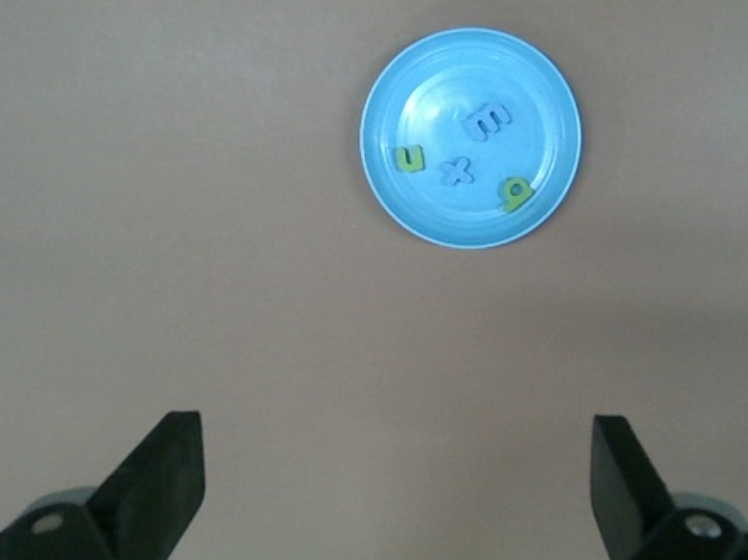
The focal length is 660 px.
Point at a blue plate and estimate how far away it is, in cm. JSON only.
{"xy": [472, 120], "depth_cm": 61.2}
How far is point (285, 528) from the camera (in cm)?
67.3
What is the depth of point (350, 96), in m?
0.623
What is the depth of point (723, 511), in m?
0.650
